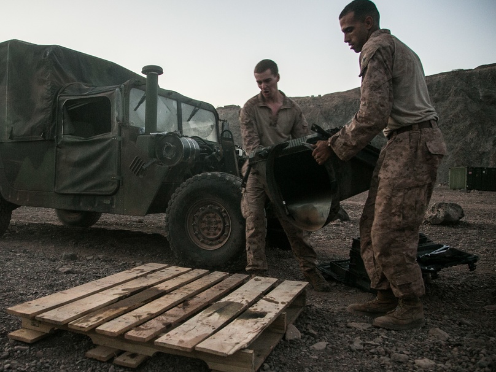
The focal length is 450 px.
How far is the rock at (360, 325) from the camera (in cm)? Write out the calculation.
Edge pixels: (346, 325), (371, 327)
Actual size ≈ 15.3 cm
Apparent size = √((371 − 346)² + (327 − 325)²) = 25 px
Depth = focal length × actual size / apparent size = 450 × 15.3 / 25 = 275.4 cm
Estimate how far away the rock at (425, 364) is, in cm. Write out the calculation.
Edge pixels: (414, 363), (435, 363)
Actual size ≈ 10.3 cm
Apparent size = 435 − 414 = 21 px
Depth = focal length × actual size / apparent size = 450 × 10.3 / 21 = 220.7 cm
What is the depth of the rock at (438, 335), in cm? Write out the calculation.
Edge pixels: (429, 329), (448, 338)
Actual size ≈ 12.2 cm
Apparent size = √((448 − 429)² + (338 − 329)²) = 21 px
Depth = focal length × actual size / apparent size = 450 × 12.2 / 21 = 261.4 cm
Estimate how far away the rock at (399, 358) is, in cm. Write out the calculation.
Edge pixels: (390, 356), (409, 359)
Actual size ≈ 9.3 cm
Apparent size = √((409 − 390)² + (359 − 356)²) = 19 px
Depth = focal length × actual size / apparent size = 450 × 9.3 / 19 = 220.3 cm
